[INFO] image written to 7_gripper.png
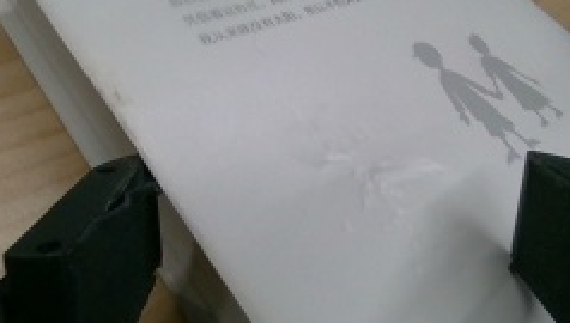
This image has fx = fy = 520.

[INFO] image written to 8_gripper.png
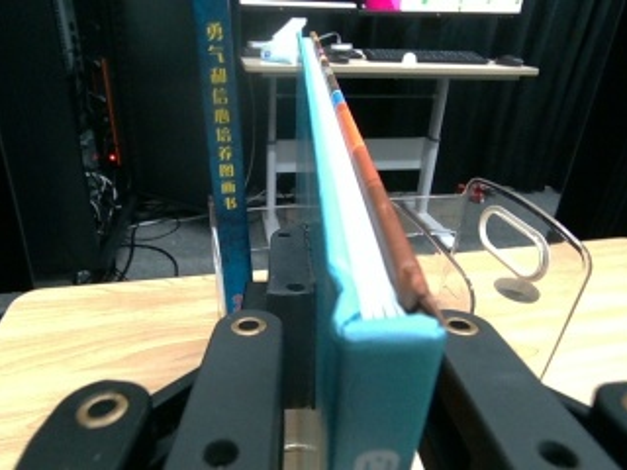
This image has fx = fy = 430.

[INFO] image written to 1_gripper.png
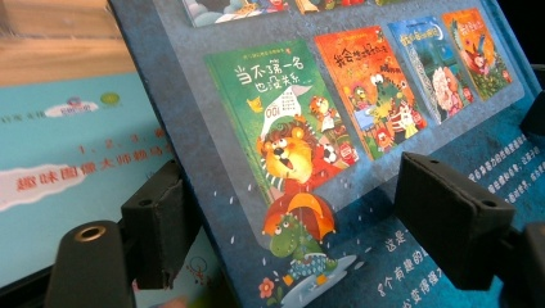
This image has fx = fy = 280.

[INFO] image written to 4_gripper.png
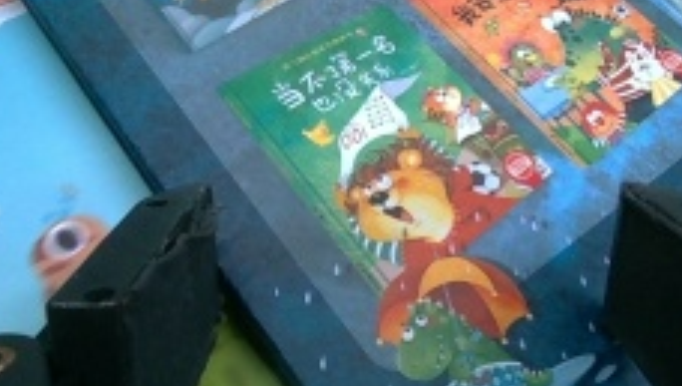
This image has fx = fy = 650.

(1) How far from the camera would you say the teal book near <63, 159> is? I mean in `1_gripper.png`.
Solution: 5.3 inches
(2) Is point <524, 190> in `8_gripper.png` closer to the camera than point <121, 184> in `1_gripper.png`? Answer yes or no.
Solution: No
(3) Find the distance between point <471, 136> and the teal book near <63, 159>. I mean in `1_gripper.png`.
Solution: 7.9 inches
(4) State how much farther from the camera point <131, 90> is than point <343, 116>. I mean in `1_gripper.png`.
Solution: 2.3 inches
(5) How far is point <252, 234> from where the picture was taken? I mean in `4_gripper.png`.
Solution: 3.8 inches
